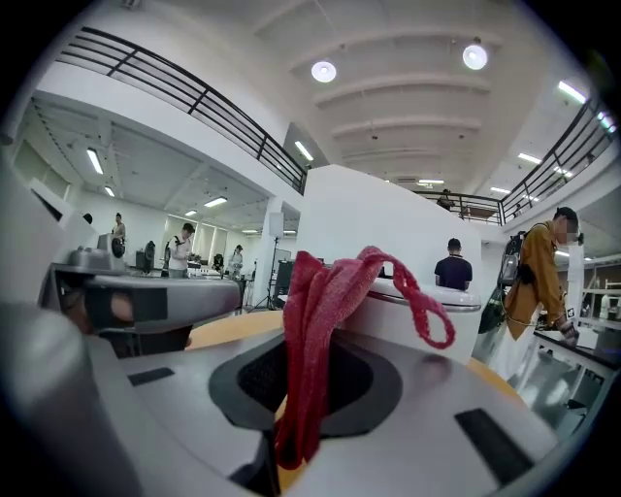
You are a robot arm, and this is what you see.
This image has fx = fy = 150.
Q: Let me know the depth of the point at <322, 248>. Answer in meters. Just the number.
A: 3.623
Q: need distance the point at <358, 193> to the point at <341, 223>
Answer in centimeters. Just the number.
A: 87.0
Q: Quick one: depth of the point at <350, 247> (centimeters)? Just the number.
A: 330.6
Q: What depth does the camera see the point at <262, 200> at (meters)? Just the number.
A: 4.106
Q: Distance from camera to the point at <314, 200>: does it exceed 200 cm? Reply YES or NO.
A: YES
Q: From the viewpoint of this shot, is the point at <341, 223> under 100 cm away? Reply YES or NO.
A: NO
